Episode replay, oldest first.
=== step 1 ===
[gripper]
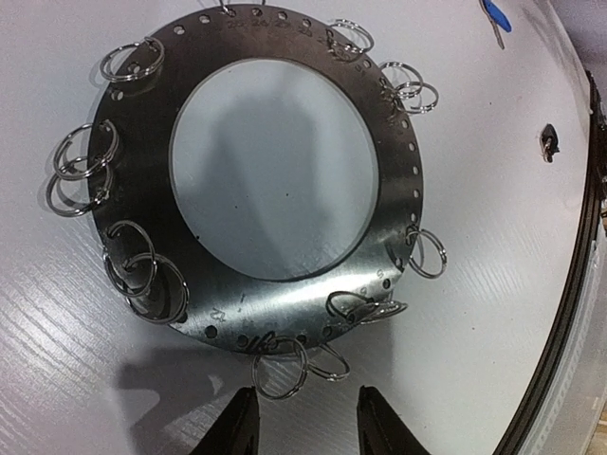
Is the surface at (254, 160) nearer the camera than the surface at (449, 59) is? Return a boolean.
True
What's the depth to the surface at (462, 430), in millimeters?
162
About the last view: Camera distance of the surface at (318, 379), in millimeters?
119
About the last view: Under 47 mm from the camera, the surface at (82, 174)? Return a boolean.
False
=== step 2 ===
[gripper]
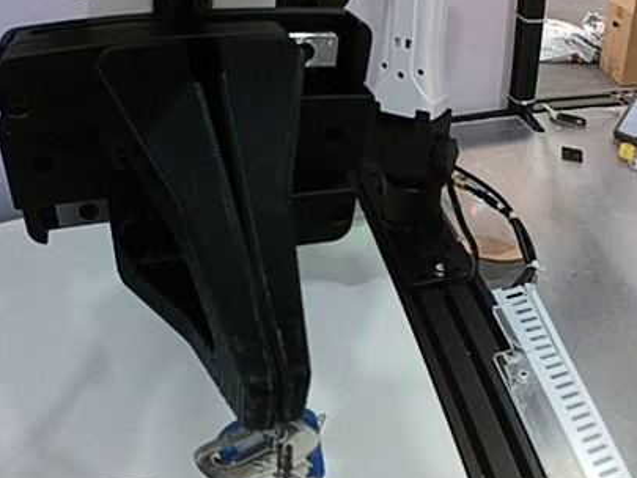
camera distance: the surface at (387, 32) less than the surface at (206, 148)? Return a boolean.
False
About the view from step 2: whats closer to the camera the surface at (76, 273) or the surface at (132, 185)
surface at (132, 185)
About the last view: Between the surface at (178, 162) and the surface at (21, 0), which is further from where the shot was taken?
surface at (21, 0)
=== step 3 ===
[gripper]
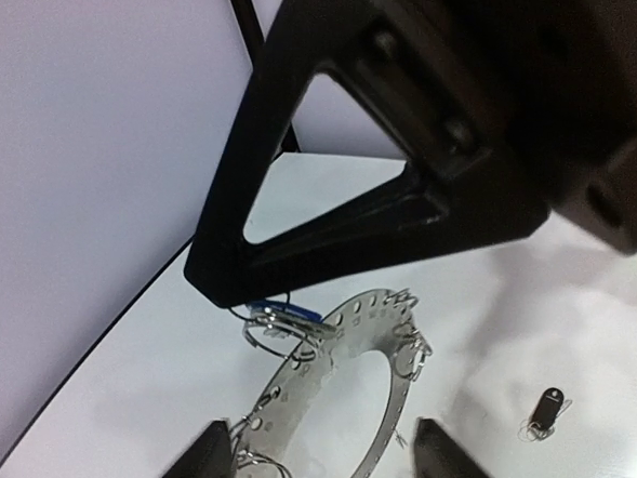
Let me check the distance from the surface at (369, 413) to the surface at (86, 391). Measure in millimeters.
399
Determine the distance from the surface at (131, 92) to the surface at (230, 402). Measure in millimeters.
476
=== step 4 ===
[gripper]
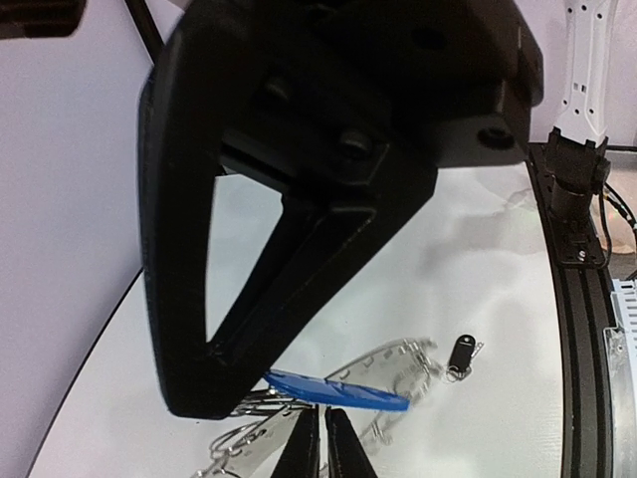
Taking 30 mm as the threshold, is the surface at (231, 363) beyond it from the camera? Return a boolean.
True
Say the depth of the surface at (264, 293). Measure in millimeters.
79
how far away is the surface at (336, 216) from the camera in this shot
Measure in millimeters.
81
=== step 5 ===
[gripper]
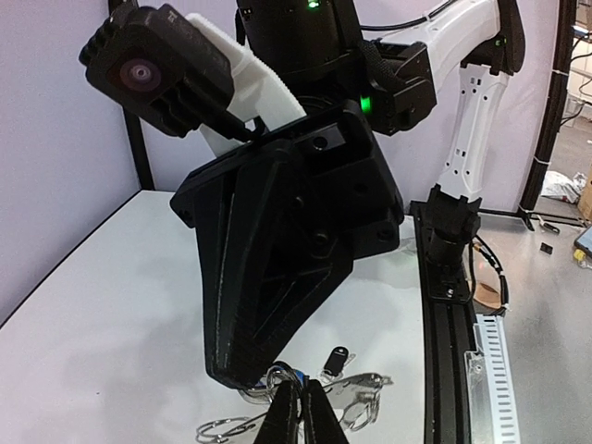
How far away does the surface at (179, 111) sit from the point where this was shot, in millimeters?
110
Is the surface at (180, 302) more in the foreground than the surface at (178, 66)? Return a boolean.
False
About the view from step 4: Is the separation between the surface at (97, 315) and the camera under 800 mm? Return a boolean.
True
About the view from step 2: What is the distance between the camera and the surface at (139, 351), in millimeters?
480
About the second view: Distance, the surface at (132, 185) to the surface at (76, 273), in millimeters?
497
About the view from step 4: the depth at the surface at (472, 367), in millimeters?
321
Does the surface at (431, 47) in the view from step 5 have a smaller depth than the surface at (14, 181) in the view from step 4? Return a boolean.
True
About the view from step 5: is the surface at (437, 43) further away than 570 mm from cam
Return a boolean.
False
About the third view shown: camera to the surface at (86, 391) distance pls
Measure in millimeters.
431
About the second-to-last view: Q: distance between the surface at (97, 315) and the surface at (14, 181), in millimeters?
297
